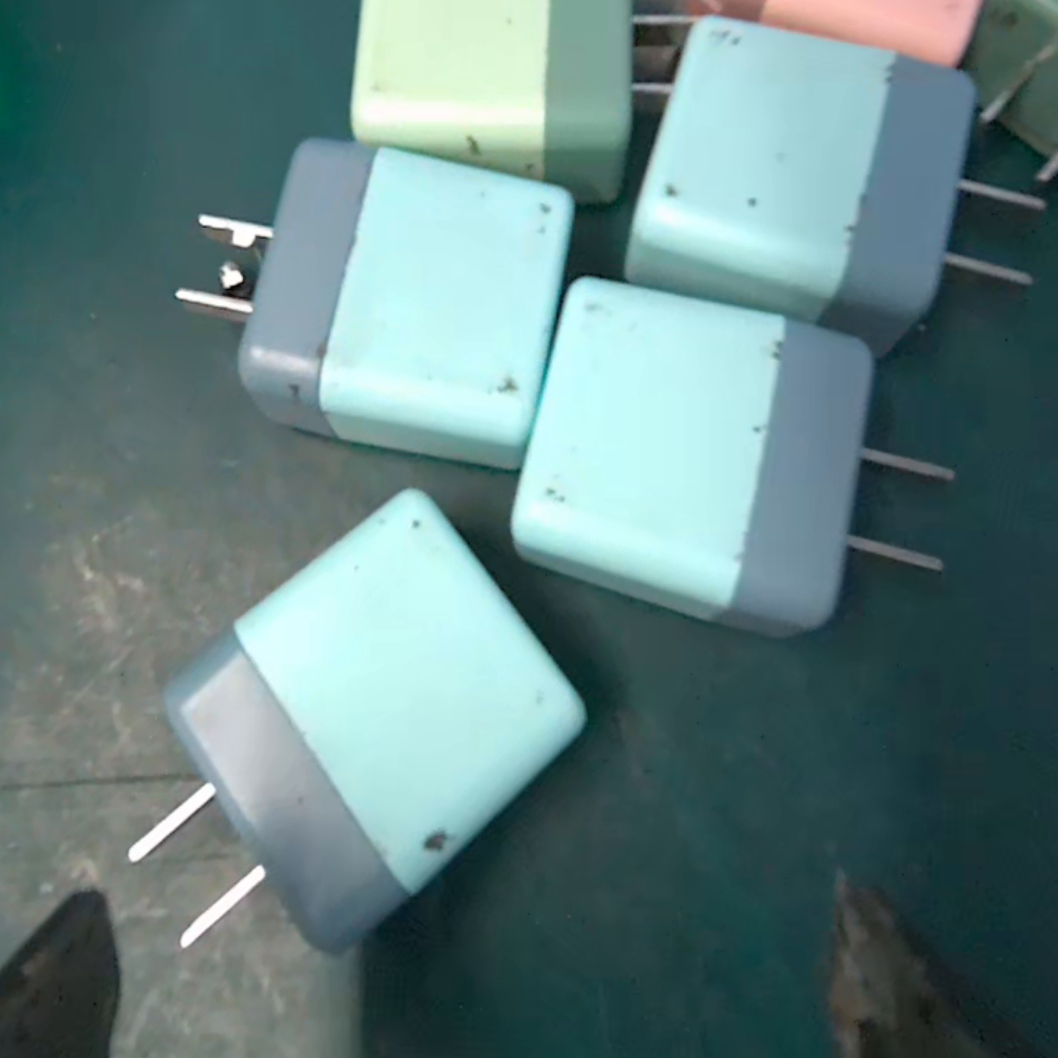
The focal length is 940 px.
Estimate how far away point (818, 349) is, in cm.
14.1
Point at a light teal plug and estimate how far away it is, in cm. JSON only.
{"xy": [375, 710], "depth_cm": 13.1}
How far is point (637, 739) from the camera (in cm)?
15.2
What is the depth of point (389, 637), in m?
0.134
